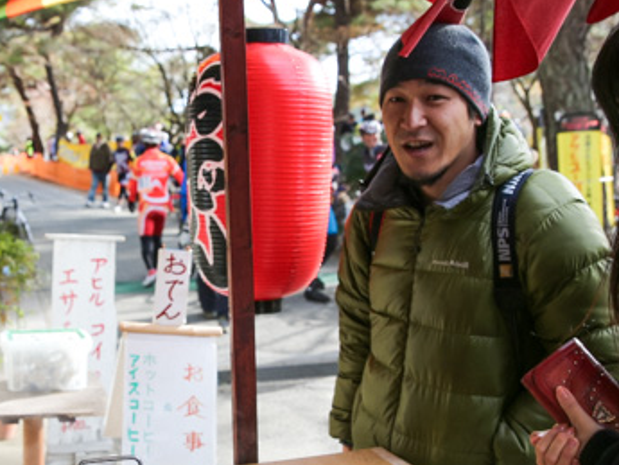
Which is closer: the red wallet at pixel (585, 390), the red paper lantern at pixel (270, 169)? The red wallet is closer.
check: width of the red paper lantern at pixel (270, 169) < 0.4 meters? yes
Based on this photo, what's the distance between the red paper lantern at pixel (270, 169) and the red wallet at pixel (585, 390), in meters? Roughly 1.010 meters.
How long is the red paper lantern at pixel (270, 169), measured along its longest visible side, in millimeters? It comes to about 619 millimeters.
